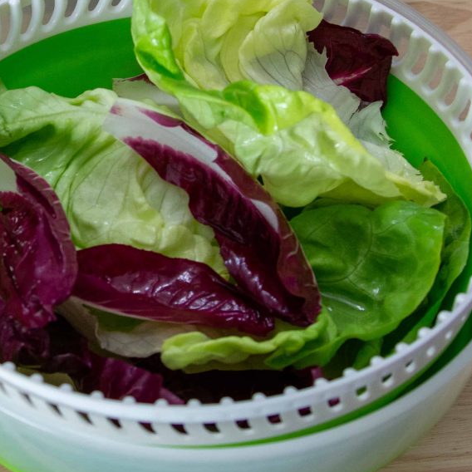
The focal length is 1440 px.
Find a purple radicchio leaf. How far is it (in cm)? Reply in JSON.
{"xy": [226, 210], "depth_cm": 52.1}
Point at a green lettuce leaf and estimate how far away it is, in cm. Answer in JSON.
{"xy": [252, 106], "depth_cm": 50.5}
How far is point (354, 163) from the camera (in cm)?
49.8
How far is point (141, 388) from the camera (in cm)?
48.2
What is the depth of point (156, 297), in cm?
50.0
